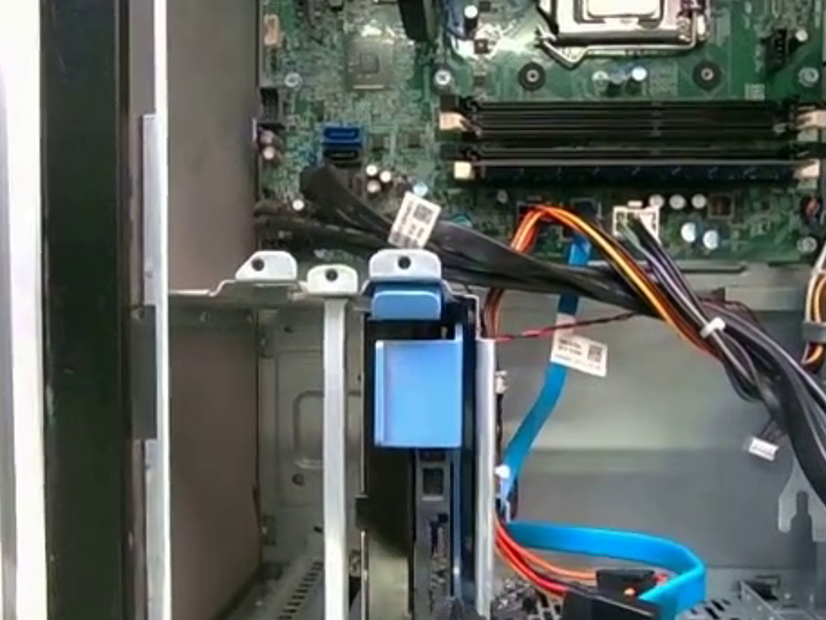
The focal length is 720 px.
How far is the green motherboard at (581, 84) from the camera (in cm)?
31.1
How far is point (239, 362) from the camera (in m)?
0.302
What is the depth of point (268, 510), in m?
0.331
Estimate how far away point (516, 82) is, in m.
0.309
